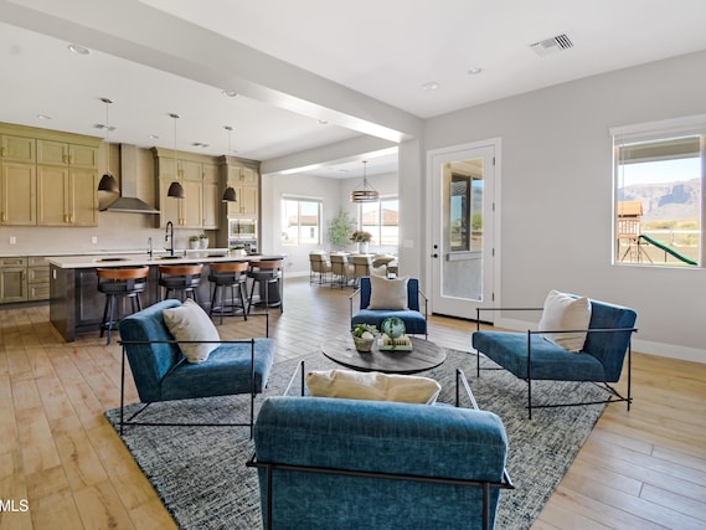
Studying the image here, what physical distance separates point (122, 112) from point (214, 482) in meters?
5.68

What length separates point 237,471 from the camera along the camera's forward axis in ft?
6.55

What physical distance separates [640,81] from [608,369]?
3.26m

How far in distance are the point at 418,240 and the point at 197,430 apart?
4.32 meters

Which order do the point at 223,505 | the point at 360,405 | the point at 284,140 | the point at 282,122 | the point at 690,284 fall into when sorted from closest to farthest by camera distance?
the point at 360,405 → the point at 223,505 → the point at 690,284 → the point at 282,122 → the point at 284,140

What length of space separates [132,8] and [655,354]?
576 centimetres

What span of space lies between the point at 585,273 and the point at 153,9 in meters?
5.01

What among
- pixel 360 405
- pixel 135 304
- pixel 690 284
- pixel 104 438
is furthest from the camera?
pixel 135 304

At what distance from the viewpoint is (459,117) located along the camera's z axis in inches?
220

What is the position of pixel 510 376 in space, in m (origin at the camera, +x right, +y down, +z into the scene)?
(1.36, 0.97, 3.42)

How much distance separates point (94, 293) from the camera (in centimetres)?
473

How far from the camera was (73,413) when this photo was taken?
103 inches

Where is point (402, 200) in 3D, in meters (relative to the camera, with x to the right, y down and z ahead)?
(0.77, -1.02, 6.16)

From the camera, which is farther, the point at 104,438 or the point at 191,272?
the point at 191,272

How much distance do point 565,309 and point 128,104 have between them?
586 centimetres

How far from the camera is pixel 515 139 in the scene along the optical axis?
5.07 m

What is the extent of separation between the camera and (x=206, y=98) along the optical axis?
201 inches

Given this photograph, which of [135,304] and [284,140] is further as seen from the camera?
[284,140]

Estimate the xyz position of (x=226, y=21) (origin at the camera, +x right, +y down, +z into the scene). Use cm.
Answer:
(-107, -204, 321)

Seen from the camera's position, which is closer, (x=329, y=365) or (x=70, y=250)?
(x=329, y=365)

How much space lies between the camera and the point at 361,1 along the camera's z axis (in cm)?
304

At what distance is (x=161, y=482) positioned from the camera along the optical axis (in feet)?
6.21

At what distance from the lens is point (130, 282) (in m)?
4.73
